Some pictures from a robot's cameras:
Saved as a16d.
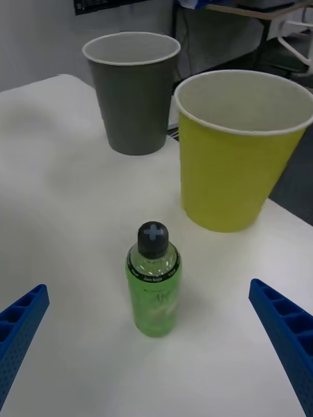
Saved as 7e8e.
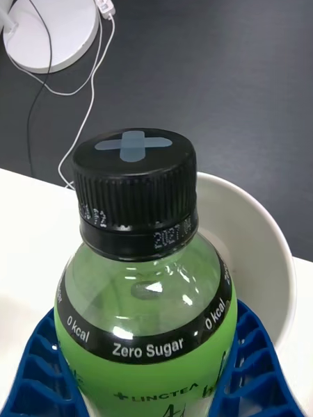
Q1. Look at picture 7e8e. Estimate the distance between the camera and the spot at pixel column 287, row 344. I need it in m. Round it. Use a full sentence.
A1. In camera coordinates, the spot at pixel column 287, row 344 has a depth of 0.42 m.

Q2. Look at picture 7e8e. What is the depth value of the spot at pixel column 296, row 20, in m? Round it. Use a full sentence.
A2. The spot at pixel column 296, row 20 has a depth from the camera of 1.32 m.

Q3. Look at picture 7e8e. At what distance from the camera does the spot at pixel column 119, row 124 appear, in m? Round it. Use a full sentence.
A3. The spot at pixel column 119, row 124 lies at roughly 1.36 m from the camera.

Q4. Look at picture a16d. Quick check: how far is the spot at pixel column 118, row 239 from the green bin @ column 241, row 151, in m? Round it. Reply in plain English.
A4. Straight-line distance, the spot at pixel column 118, row 239 to the green bin @ column 241, row 151: 0.27 m.

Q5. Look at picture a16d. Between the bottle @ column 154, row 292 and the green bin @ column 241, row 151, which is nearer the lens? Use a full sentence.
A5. Between the green bin @ column 241, row 151 and the bottle @ column 154, row 292, the one closer to the camera is the bottle.

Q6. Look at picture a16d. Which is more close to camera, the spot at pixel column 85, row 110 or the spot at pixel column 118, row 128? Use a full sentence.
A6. Between the spot at pixel column 85, row 110 and the spot at pixel column 118, row 128, the one more in the foreground is the spot at pixel column 118, row 128.

